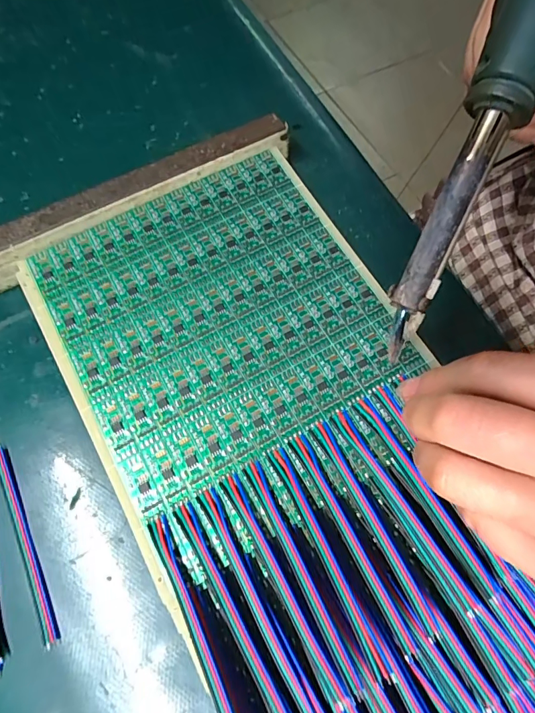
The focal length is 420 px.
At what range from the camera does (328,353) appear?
0.214 metres

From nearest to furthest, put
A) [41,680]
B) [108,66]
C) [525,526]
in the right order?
[525,526] < [41,680] < [108,66]

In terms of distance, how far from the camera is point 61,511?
20.9cm

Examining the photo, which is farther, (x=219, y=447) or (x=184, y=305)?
(x=184, y=305)

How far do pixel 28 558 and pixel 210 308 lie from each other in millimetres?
149

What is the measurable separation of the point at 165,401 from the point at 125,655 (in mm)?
113

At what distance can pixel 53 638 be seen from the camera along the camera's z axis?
0.615ft

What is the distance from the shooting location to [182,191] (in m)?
0.256

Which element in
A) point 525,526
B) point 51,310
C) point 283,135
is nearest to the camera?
point 525,526

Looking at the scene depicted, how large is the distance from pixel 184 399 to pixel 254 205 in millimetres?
122

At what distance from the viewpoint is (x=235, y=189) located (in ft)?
0.837

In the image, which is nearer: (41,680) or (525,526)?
(525,526)

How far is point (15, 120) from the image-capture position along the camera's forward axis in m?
0.313

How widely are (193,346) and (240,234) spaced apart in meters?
0.072

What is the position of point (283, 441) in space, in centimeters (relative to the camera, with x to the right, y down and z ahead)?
(0.8, 4.1, 19.8)

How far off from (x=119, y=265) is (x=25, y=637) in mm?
184

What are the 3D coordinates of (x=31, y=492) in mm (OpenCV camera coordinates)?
(-117, 68, 214)

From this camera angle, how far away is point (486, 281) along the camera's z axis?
272mm

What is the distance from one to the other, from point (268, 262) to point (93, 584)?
0.595 feet

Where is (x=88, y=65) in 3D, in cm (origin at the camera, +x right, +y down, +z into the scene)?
(-13.3, -21.8, 33.1)

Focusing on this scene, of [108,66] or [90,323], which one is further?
[108,66]

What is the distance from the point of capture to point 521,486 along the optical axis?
0.127 meters

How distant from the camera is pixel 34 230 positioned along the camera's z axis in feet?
0.787
